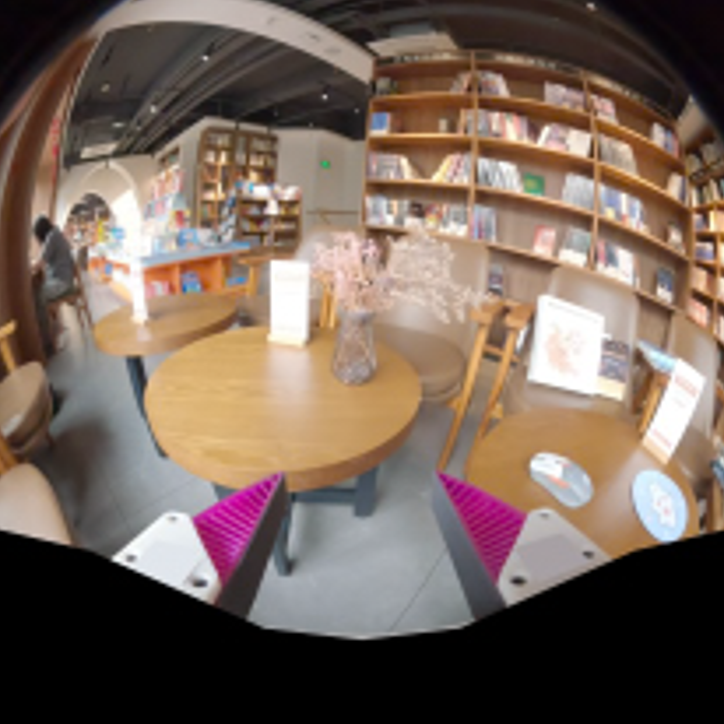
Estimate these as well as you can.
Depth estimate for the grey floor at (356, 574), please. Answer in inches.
29.0
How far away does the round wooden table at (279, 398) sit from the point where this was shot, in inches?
22.3
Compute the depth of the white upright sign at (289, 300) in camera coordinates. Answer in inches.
29.8
